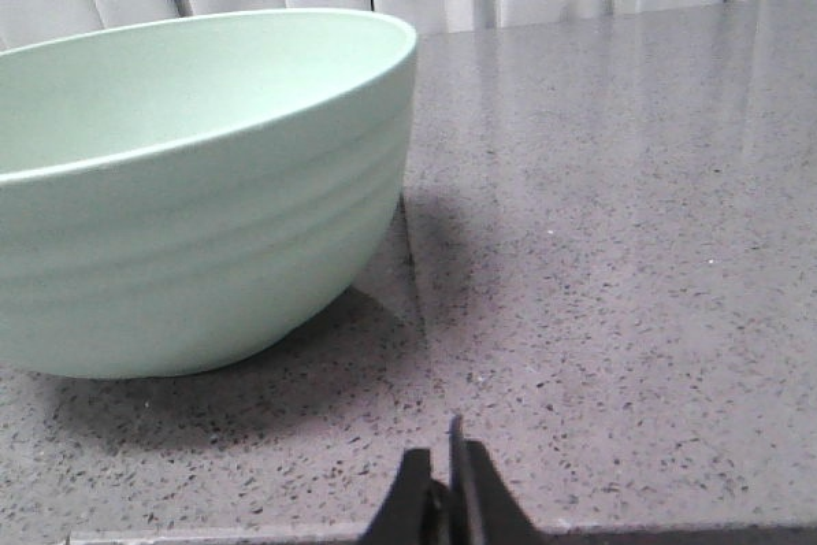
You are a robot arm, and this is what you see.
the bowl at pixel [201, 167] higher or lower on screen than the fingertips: Higher.
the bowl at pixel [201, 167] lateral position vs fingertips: Left: 57 mm.
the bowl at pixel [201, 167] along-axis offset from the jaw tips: 61 mm.
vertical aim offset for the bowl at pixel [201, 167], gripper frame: Up: 47 mm.
